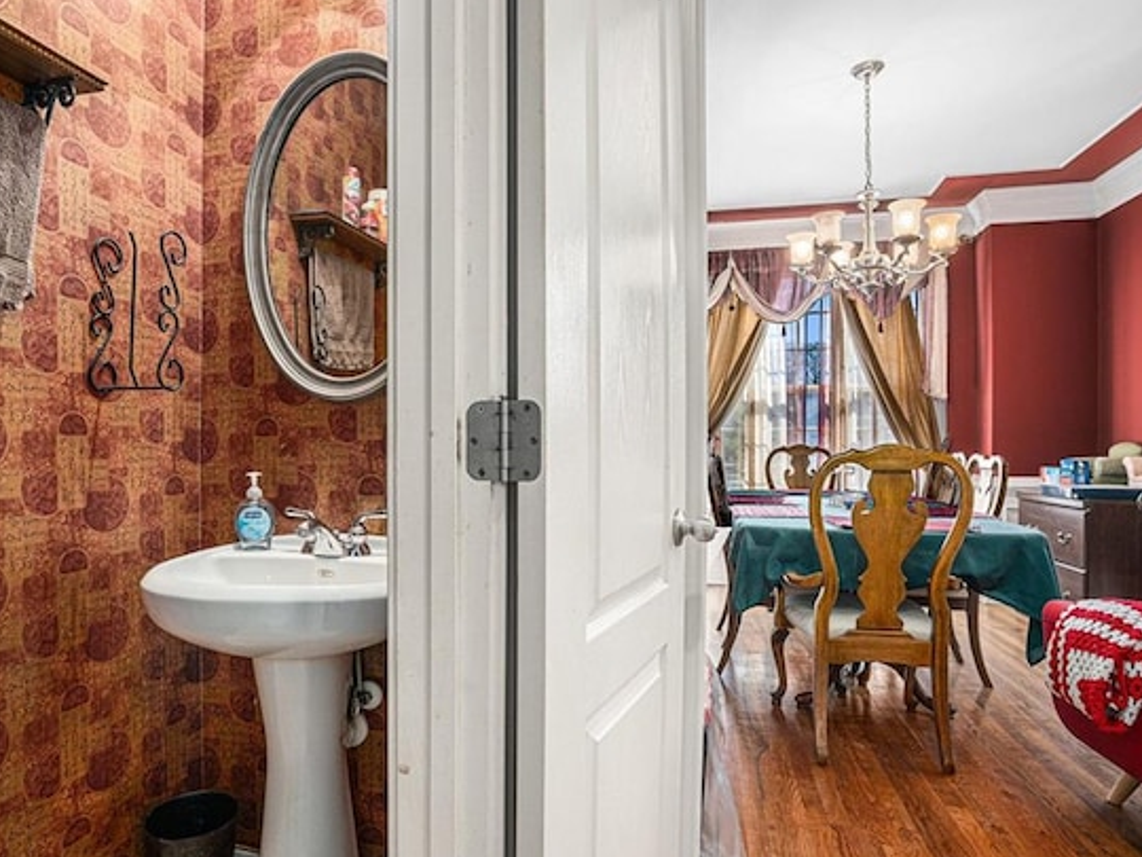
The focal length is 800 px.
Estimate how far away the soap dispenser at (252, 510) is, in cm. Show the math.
Edge pixels: (255, 470), (255, 549)
Actual span ≈ 16.4 cm
Span in pixels = 549 − 470 = 79 px
Depth = focal length × actual span / span in pixels = 800 × 16.4 / 79 = 166.1 cm
